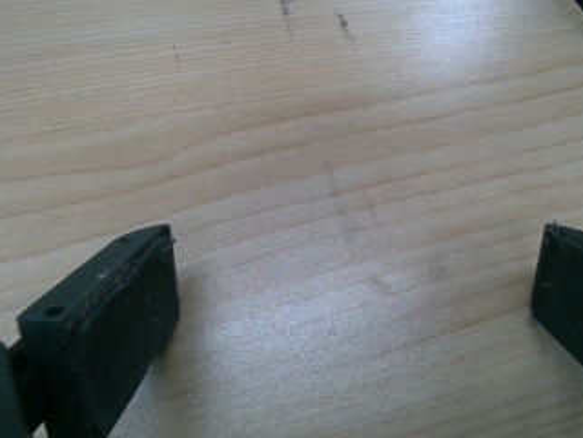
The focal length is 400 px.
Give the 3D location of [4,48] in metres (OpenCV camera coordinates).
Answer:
(-0.105, -0.062, 0.149)

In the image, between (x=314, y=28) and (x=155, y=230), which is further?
(x=314, y=28)

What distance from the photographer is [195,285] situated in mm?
105

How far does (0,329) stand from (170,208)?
0.050 m

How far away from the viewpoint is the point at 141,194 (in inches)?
4.68

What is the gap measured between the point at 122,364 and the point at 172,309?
0.077 ft

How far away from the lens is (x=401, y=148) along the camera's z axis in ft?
0.405

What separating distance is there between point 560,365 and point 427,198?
0.054 metres

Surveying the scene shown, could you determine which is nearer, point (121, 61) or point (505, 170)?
point (505, 170)

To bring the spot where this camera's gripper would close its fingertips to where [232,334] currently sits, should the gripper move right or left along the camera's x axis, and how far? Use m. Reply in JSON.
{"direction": "left", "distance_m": 0.030}

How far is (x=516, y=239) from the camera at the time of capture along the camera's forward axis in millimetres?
108

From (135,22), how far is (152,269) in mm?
119

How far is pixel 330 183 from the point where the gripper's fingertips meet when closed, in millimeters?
19

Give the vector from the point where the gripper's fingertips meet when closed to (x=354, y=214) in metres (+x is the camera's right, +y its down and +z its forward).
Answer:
(0.003, -0.009, 0.000)

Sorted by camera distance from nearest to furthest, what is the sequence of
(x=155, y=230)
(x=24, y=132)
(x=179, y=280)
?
(x=155, y=230)
(x=179, y=280)
(x=24, y=132)

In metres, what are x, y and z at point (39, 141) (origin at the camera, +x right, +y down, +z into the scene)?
(-0.080, -0.025, 0.129)

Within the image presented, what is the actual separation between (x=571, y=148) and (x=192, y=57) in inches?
5.22

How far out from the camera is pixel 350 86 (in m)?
0.136

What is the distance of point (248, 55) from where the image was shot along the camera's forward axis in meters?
0.145

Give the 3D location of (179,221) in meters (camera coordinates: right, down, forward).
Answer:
(-0.032, 0.001, 0.114)

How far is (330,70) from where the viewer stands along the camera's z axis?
140mm

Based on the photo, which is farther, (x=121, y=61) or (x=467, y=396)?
(x=121, y=61)

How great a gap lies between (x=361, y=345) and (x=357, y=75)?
3.63 inches

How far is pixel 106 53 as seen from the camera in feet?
0.482

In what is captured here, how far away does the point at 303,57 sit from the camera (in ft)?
0.470

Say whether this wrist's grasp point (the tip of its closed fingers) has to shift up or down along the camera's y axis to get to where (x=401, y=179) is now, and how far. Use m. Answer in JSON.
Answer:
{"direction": "up", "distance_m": 0.019}

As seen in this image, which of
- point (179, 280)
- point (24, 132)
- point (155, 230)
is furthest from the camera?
point (24, 132)
